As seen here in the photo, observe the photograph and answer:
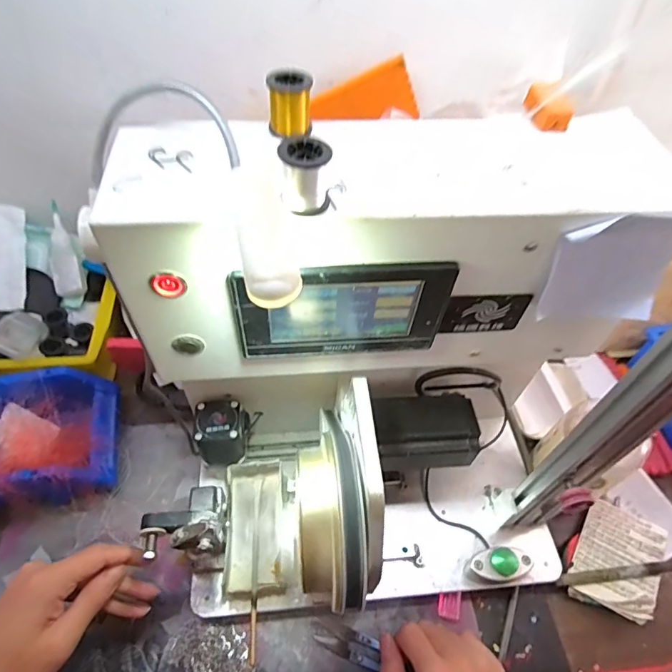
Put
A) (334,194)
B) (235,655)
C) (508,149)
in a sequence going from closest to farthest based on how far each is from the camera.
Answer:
(334,194), (508,149), (235,655)

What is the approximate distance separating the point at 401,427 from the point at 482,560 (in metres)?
0.145

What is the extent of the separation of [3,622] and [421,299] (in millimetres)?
356

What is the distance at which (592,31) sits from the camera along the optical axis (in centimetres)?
51.2

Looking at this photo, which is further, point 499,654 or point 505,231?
point 499,654

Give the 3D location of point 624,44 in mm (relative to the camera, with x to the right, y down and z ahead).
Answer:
(314, -317, 514)

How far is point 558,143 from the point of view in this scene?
0.308 m

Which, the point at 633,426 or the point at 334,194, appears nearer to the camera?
the point at 334,194

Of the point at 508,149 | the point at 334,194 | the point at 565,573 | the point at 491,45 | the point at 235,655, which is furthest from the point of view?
the point at 491,45

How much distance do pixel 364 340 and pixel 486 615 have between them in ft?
1.012

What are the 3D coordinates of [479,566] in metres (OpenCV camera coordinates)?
(0.130, 0.209, 0.426)

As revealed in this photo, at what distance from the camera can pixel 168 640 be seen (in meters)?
0.413

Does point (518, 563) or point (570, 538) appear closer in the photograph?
point (518, 563)

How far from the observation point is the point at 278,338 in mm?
319

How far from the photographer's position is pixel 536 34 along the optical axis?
50.1 cm

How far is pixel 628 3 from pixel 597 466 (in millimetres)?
474

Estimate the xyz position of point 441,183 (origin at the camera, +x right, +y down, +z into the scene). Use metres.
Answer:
(0.061, -0.089, 0.275)

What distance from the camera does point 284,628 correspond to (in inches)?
16.72

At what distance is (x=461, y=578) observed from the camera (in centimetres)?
44.3

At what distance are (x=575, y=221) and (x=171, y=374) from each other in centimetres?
28.6

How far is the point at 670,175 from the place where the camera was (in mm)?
293

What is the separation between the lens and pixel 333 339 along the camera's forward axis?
1.083 ft

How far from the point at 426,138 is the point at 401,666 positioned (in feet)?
1.311
